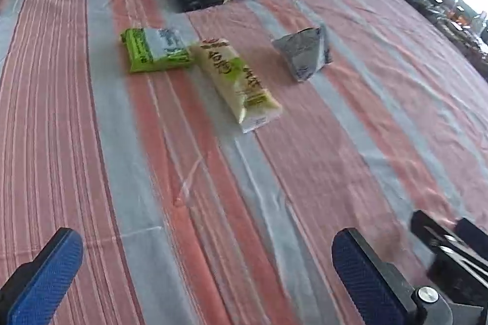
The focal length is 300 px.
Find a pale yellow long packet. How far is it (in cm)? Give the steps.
Pixel: (238, 84)
Endpoints: (217, 92), (251, 69)
Size in pixels = √((251 - 217)² + (92 - 69)²) = 41 px
Actual size ≈ 3.3 cm
Depth = focal length × actual size / size in pixels = 300 × 3.3 / 41 = 24.1 cm
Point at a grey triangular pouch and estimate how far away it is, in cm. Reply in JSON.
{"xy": [305, 51], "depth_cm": 25.2}
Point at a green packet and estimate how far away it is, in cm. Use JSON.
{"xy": [155, 49], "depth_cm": 24.1}
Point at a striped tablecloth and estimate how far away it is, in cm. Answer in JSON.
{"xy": [202, 180], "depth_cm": 18.7}
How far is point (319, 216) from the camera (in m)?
0.183
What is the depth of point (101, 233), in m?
0.155
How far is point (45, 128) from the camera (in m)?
0.190
